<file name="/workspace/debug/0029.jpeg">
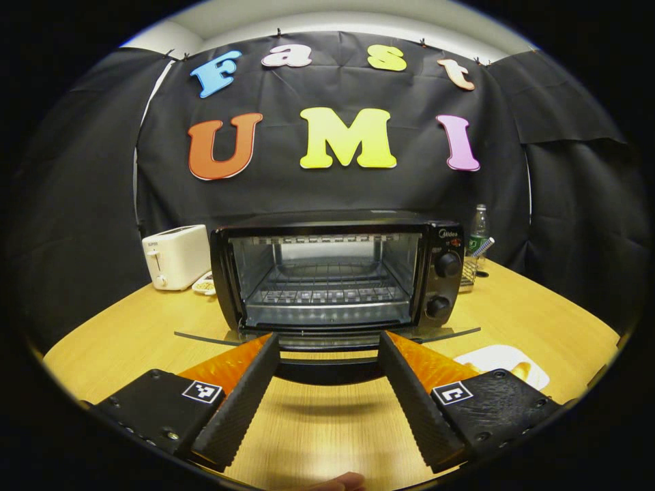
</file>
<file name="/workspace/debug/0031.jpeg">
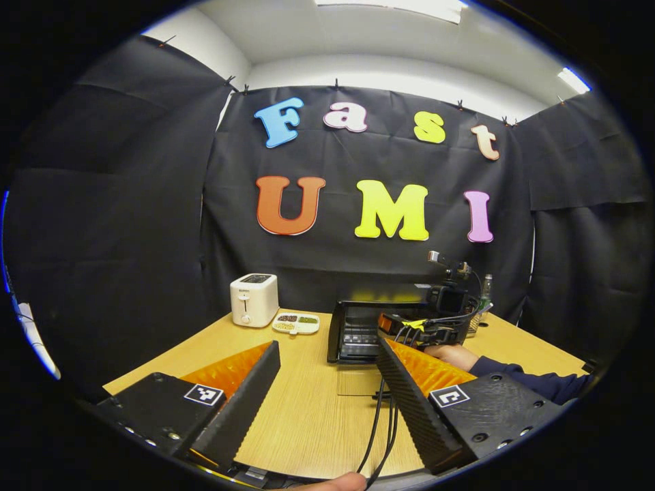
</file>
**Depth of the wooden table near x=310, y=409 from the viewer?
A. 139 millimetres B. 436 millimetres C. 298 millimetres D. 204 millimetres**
C

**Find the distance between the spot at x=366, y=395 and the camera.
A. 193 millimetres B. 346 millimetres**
B

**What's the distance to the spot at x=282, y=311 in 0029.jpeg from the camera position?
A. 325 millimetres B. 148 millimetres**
A

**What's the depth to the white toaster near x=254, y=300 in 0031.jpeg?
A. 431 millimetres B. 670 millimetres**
B

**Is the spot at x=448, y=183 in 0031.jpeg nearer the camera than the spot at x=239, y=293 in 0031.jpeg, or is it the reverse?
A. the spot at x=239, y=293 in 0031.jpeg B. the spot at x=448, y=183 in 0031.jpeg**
A

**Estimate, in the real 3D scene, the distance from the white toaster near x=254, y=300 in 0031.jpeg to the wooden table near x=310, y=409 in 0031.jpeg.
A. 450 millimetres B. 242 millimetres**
A

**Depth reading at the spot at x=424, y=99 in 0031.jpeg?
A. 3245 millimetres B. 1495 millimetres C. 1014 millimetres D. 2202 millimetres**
C

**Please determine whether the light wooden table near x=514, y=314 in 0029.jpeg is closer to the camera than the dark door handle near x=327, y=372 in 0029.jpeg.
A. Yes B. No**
B

